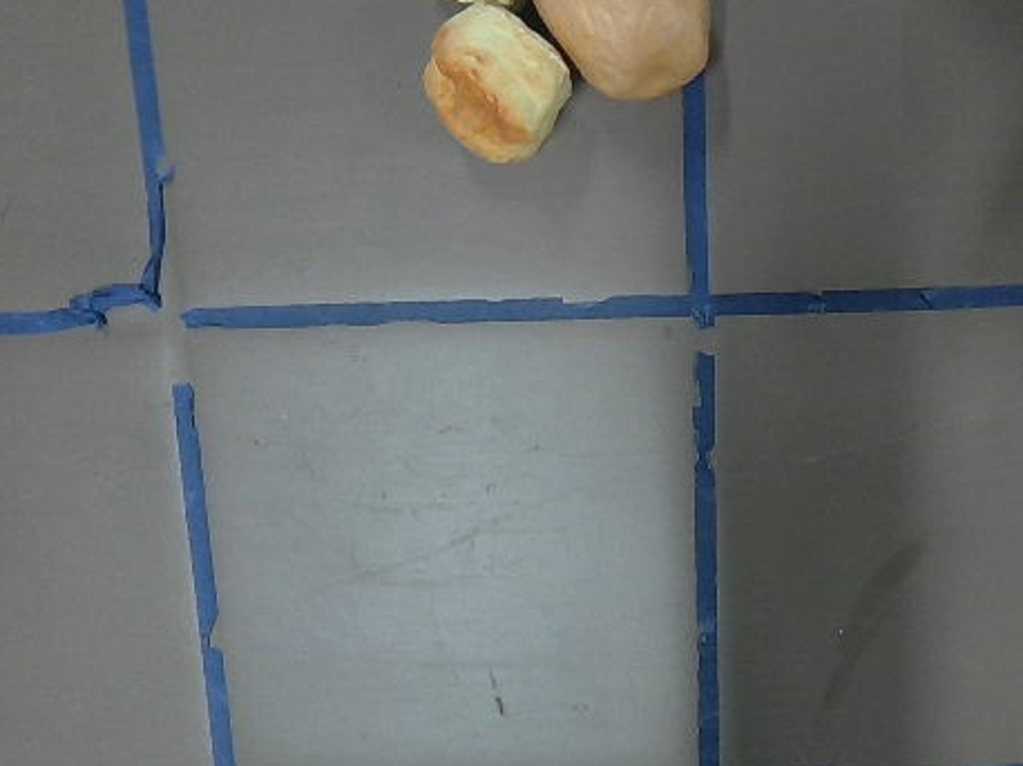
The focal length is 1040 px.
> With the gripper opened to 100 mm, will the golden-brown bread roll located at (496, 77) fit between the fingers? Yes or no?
Yes.
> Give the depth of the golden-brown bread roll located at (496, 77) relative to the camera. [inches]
15.9 in.
